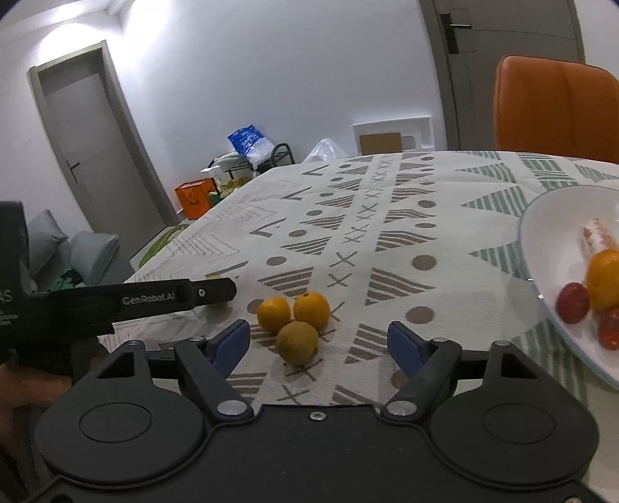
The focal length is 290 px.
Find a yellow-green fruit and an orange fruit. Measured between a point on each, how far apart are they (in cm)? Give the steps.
Yellow-green fruit: pixel (297, 339), depth ≈ 16.3 cm
Orange fruit: pixel (312, 310), depth ≈ 18.2 cm
Offset across the image ≈ 1.6 cm
Depth offset = 18.2 − 16.3 = 1.9 cm
Straight-line distance = √(offset across the image² + depth offset²) = √(1.6² + 1.9²) = 2.5 cm
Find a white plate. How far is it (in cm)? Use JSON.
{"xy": [553, 221], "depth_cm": 16.4}
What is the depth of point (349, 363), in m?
0.161
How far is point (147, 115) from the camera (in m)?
2.066
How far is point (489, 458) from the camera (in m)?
0.036
